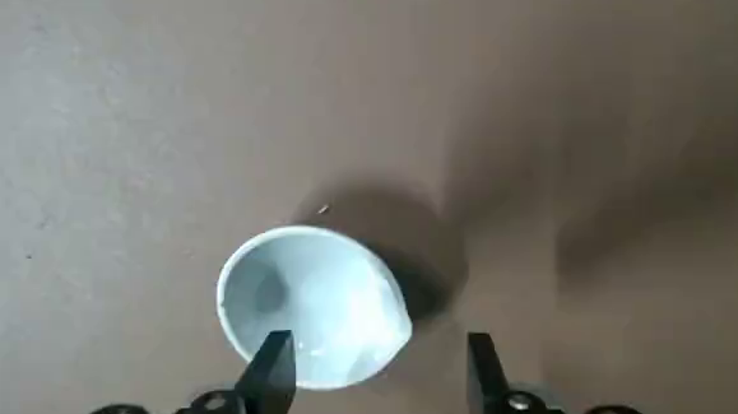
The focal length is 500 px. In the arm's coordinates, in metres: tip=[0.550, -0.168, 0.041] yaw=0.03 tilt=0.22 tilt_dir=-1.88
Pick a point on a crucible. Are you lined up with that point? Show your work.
Crucible: at (314, 306)
Going straight down, the gripper lands at: (388, 322)
Gap right in the picture ≈ -0.030 m
Gap up in the picture ≈ -0.003 m
Picture right, in the arm's axes = (cos(yaw), sin(yaw)) = (cos(0.03), sin(0.03)) = (1.000, 0.030)
Picture up, in the arm's axes = (-sin(yaw), cos(yaw)) = (-0.030, 1.000)
Move = gap right * picture right + gap up * picture up = -0.030 * (1.000, 0.030) + (-0.003) * (-0.030, 1.000) = (-0.030, -0.004) m
Goal = tip + move = (0.550, -0.168) + (-0.030, -0.004) = (0.520, -0.172) m
Length of the move = sqrt((-0.030)^2 + (-0.004)^2) = 0.030 m
Lined up (within 0.02 m)? 0.030 >= 0.02, so no
